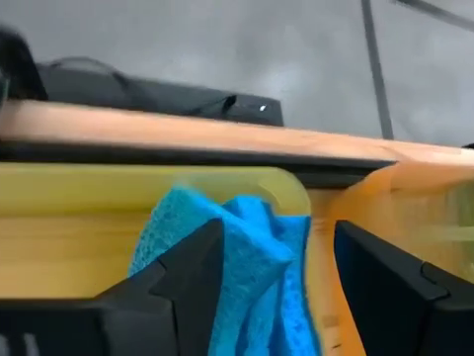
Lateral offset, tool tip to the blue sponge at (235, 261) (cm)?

left by 1.7 cm

